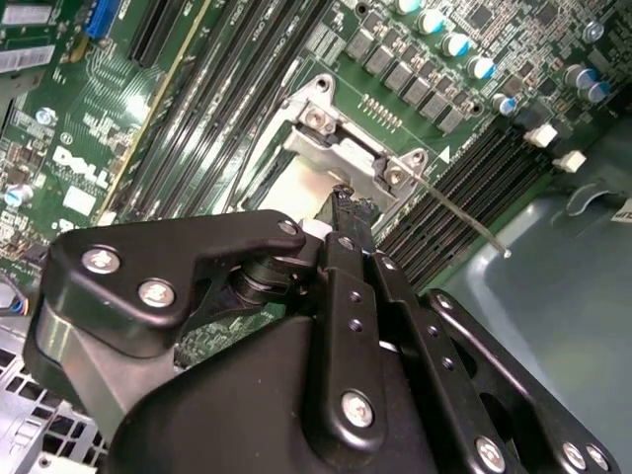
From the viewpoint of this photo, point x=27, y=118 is 17 centimeters away.
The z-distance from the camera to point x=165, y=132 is 17 centimeters.
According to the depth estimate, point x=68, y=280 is 7 centimeters from the camera.
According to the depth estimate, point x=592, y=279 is 16 centimeters from the camera.
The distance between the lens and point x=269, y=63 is 16 centimeters.
